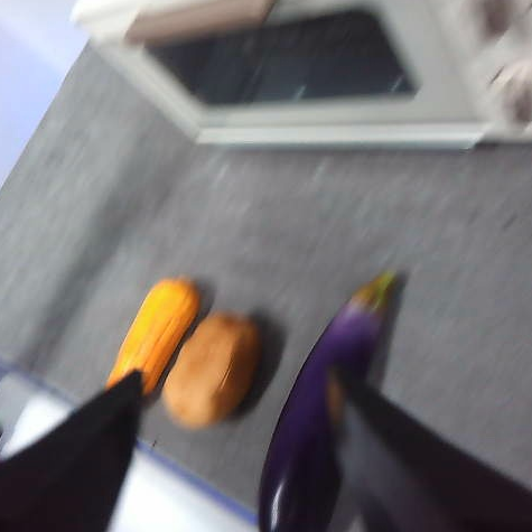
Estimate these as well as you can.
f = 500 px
To be level with the eggplant located at (345, 336), the gripper must still advance 19.5 centimetres.
The side offset from the fingertips to the eggplant located at (345, 336) works out to 7.4 centimetres right.
